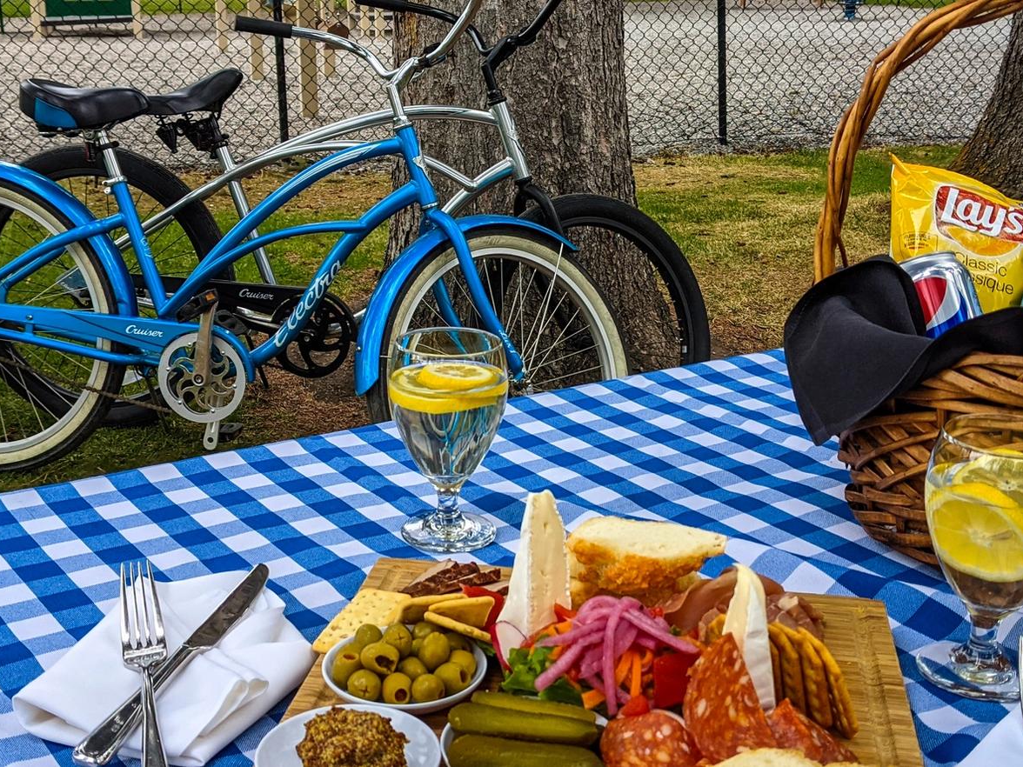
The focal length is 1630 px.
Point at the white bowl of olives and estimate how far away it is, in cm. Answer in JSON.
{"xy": [404, 667], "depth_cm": 93.6}
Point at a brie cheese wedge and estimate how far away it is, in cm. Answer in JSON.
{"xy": [534, 574], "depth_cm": 95.4}
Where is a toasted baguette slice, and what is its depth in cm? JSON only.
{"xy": [636, 555], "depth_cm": 97.6}
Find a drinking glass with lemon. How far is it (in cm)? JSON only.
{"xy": [998, 532], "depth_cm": 95.7}
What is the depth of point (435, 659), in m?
0.93
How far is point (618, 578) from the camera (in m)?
0.98
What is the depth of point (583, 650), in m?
0.91
